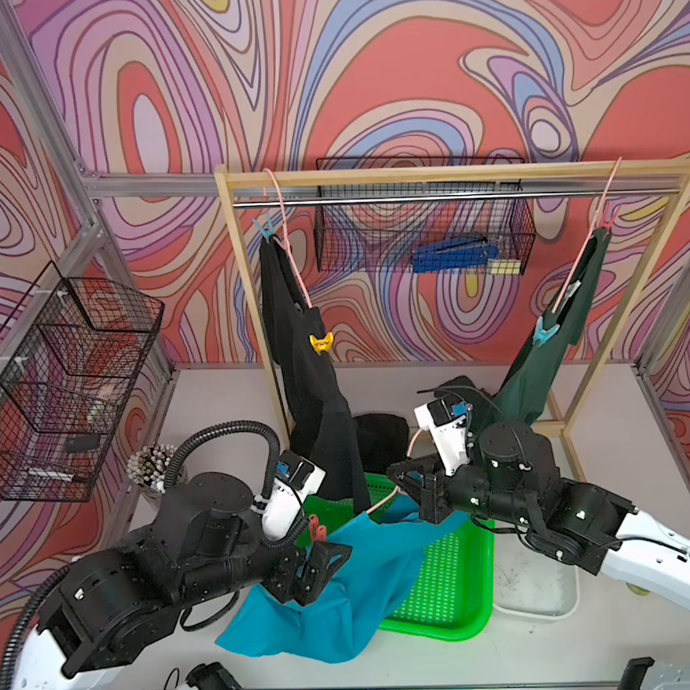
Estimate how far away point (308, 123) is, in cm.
85.8
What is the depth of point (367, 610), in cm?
76.5
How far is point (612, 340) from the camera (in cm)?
86.0
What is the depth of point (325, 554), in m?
0.512
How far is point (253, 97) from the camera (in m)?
0.826
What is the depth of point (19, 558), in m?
0.777
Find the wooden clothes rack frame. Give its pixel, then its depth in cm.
(228, 178), 60.6 cm
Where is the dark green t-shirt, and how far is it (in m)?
(519, 397), 0.672 m
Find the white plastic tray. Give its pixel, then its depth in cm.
(529, 582), 89.3 cm
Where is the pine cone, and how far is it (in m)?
(138, 465), 0.824 m
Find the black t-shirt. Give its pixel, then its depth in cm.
(328, 449), 68.1 cm
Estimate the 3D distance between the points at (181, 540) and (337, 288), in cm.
80.2
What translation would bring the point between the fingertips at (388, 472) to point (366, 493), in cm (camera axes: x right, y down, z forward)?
-3.2, 3.9, 6.6
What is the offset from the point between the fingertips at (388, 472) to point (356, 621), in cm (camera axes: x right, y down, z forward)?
-4.6, 22.9, 6.6
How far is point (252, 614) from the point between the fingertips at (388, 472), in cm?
24.3
